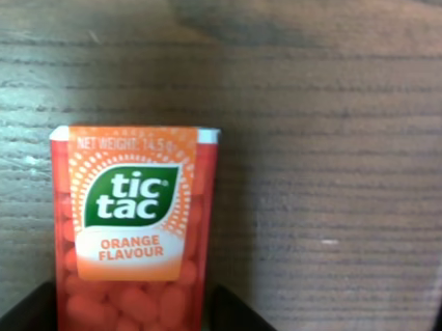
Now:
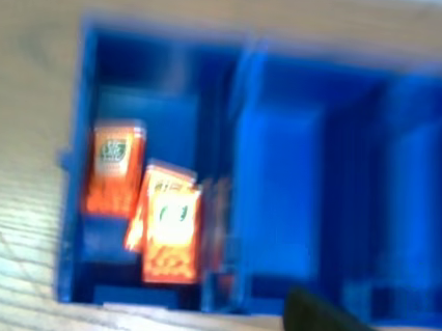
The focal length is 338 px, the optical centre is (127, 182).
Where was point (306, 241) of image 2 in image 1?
out of view
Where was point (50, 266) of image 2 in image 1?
out of view
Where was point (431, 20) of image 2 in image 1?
out of view
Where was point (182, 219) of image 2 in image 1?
out of view
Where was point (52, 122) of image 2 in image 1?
out of view
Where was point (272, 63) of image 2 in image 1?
out of view
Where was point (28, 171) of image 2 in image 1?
out of view
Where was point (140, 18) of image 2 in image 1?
out of view
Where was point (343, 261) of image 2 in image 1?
out of view
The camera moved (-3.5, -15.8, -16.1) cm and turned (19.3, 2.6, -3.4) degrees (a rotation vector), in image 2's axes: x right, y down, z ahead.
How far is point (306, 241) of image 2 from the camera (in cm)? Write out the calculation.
Match in image 1: out of view, so can't triangulate
Depth ≈ 27.5 cm
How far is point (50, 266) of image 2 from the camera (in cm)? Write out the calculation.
Match in image 1: out of view, so can't triangulate
Depth ≈ 25.6 cm
